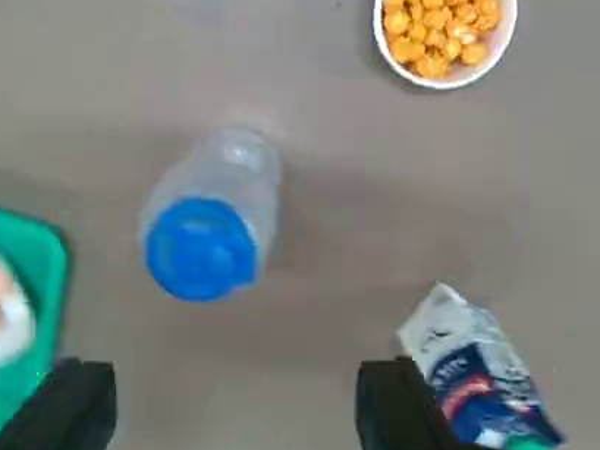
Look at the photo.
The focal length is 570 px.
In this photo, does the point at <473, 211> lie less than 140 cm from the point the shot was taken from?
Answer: yes
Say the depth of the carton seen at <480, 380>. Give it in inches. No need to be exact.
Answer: 18 in
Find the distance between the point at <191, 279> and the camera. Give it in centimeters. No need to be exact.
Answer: 33 cm
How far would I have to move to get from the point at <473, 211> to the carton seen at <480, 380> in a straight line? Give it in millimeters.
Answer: 187 mm
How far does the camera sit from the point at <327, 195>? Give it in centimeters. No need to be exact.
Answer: 57 cm
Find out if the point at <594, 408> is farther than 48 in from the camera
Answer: no
